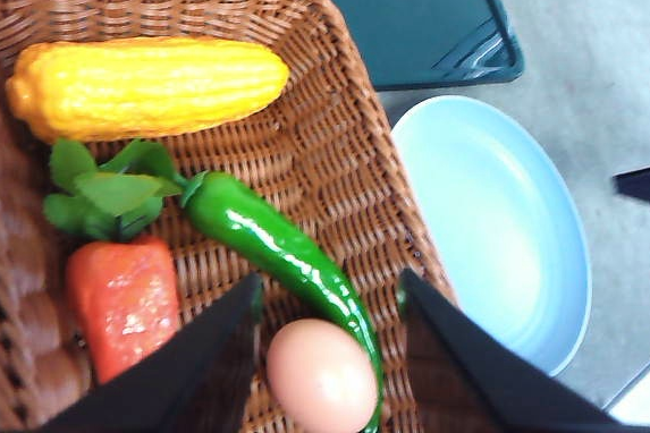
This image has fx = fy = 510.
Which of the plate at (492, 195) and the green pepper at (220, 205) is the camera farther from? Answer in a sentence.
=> Of the two, the plate at (492, 195) and the green pepper at (220, 205), the farther is the plate.
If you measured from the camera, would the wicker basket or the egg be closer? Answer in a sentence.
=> For the wicker basket versus the egg, closer to the camera is the egg.
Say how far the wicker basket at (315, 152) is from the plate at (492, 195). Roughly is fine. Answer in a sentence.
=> Taking depth into account, the wicker basket at (315, 152) and the plate at (492, 195) are 18 centimeters apart.
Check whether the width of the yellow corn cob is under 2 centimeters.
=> No.
